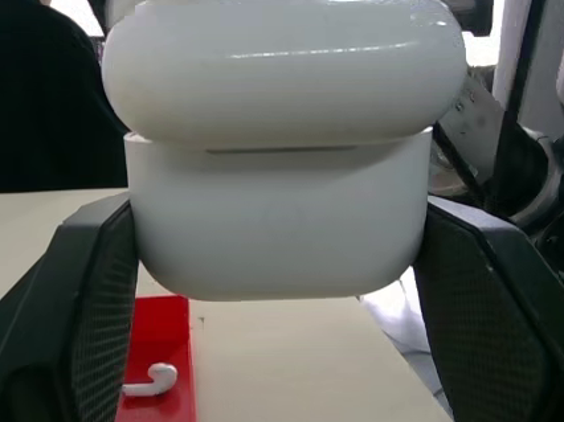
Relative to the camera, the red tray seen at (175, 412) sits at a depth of 0.296 metres.
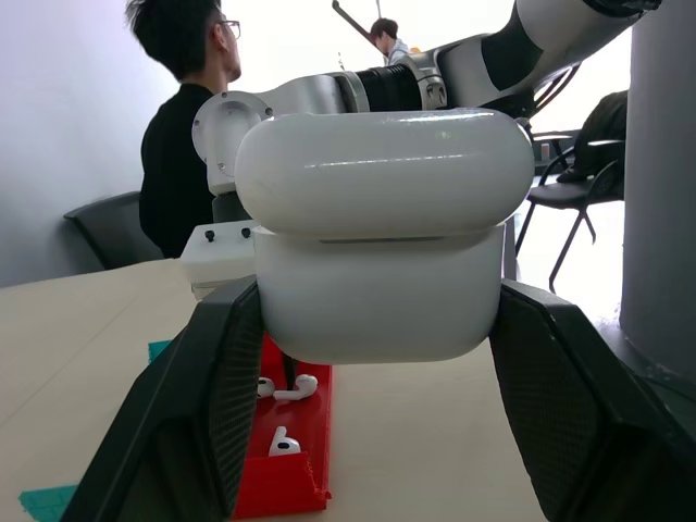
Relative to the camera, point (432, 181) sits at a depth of 0.073 metres.
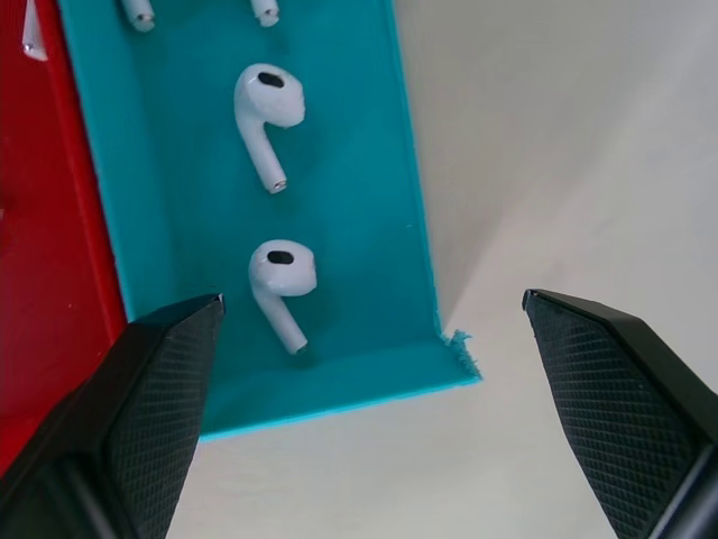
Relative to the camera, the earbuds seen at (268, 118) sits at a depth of 0.123 metres.
